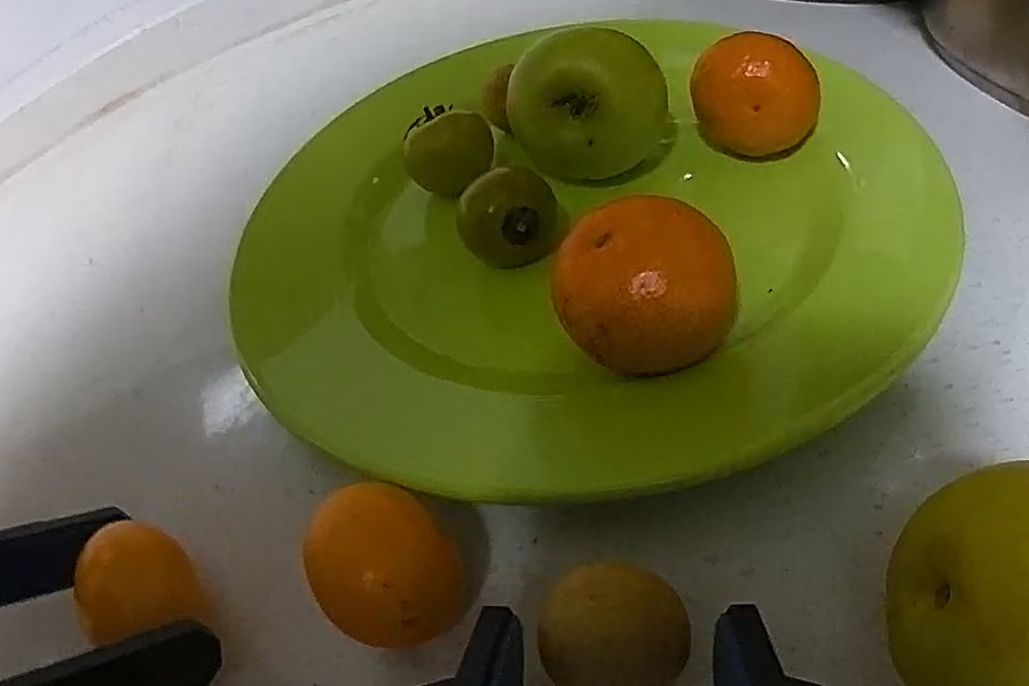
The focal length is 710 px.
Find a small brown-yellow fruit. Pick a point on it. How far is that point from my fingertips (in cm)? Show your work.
Where the fingertips would meet: at (623, 627), depth ≈ 12.9 cm
Small brown-yellow fruit: at (617, 626), depth ≈ 11.4 cm
Forward = object depth − fingertip depth = 11.4 − 12.9 = -1.5 cm
Right of the fingertips ≈ -0.1 cm
Down from the fingertips ≈ -0.5 cm
Total distance = √(forward² + right² + down²) = √((-1.5)² + (-0.1)² + (-0.5)²) = 1.6 cm
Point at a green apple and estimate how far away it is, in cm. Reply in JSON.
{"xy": [1018, 575], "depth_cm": 9.7}
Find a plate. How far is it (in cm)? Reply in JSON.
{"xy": [425, 367], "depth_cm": 17.5}
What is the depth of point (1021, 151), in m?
0.227
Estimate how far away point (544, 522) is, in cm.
15.7
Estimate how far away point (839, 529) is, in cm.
14.9
